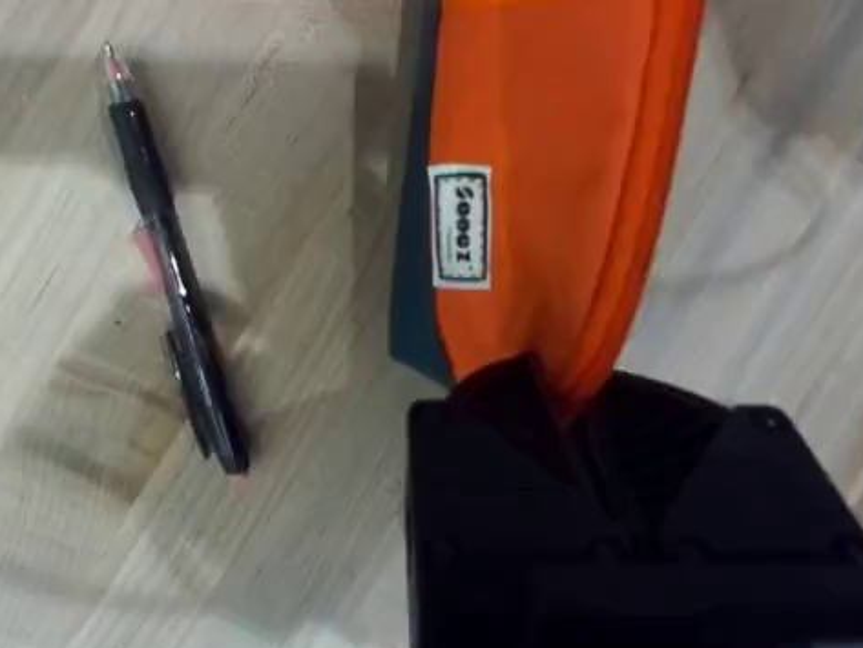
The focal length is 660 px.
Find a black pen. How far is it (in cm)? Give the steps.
Location: (221, 438)
Edge pixels: (105, 45), (230, 474)
Apparent span = √((230 − 105)² + (474 − 45)²) = 447 px
True span ≈ 14.6 cm
Distance from the camera = focal length × true span ÷ apparent span = 660 × 14.6 ÷ 447 = 21.6 cm
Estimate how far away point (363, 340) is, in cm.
25.1
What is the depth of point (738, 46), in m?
0.28
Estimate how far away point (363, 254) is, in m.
0.24
